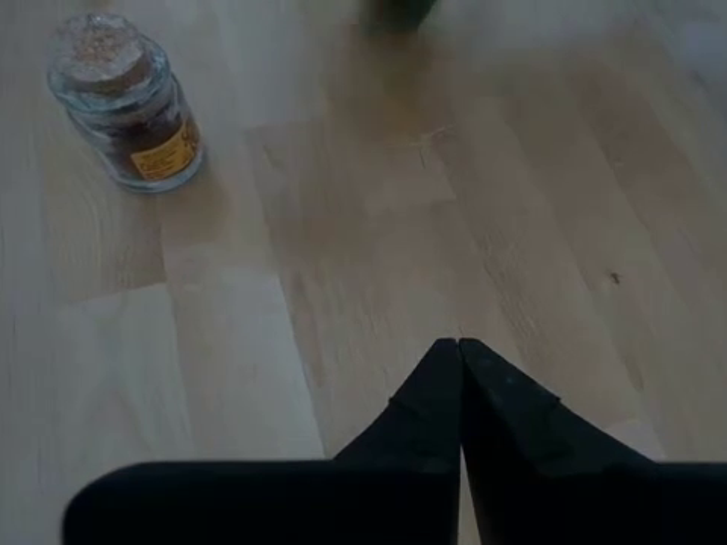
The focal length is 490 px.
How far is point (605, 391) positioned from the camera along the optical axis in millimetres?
195

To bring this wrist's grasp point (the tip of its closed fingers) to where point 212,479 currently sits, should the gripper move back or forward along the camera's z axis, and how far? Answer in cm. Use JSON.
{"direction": "back", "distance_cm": 7.2}

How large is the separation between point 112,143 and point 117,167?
16mm

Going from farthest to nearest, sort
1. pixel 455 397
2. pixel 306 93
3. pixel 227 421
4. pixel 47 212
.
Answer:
pixel 306 93
pixel 47 212
pixel 227 421
pixel 455 397

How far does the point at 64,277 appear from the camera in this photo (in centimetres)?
20.3

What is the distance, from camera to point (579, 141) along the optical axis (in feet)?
0.80

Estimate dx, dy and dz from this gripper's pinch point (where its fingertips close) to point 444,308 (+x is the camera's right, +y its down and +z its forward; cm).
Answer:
(1.3, -0.4, 9.8)

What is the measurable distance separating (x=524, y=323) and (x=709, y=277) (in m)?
0.10

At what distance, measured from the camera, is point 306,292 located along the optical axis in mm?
206

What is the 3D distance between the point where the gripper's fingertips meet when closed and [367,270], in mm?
107

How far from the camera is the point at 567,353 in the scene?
20.0 cm

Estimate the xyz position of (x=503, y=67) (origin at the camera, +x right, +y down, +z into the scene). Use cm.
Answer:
(7.7, -11.2, 26.2)

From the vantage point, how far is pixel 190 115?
0.21 meters

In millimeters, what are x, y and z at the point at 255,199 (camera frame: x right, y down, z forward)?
(-47, -32, 222)

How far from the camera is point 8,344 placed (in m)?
0.19

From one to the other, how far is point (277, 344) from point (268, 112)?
11.4 cm

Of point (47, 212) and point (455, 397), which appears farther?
point (47, 212)

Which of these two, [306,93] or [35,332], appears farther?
[306,93]

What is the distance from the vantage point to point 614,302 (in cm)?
21.1

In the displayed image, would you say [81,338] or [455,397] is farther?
[81,338]

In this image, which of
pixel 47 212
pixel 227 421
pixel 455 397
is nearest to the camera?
pixel 455 397

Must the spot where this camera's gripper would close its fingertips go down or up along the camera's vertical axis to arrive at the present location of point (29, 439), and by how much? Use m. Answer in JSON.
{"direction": "down", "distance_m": 0.039}

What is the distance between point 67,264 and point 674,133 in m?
0.30

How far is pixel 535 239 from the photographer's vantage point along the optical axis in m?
0.22

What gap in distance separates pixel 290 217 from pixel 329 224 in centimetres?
1.7

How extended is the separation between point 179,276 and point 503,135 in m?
0.17

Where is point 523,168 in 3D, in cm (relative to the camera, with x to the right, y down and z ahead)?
(7.9, -5.1, 23.6)
